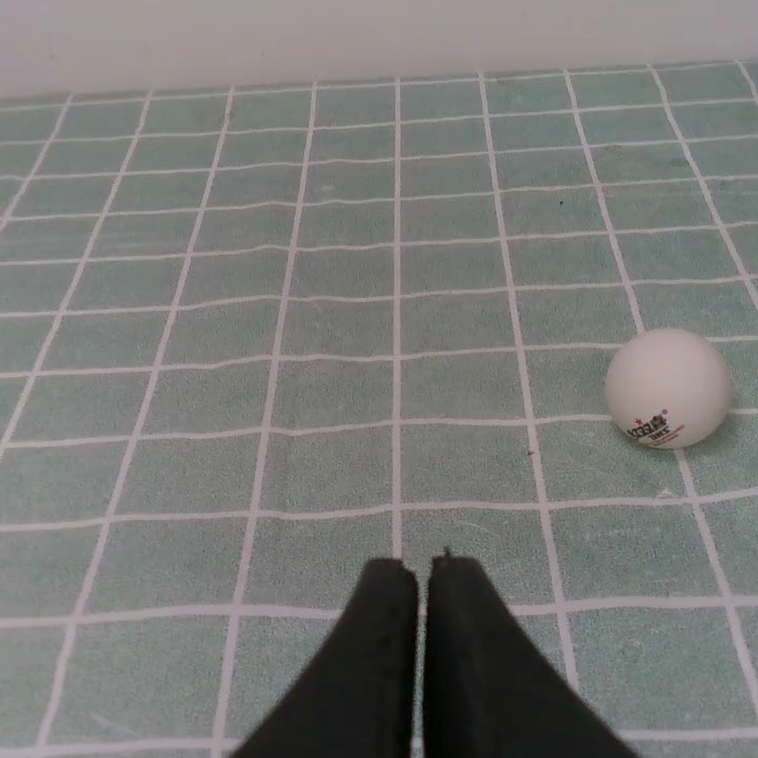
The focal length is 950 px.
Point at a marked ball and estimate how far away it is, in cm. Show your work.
Location: (666, 386)
Opposite edges: (605, 389), (733, 389)
Apparent span = 733 − 605 = 128 px
Physical span ≈ 4.0 cm
Distance from the camera = focal length × physical span ÷ apparent span = 950 × 4.0 ÷ 128 = 29.7 cm
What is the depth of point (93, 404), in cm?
35.0
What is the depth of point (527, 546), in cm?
29.2
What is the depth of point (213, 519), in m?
0.31
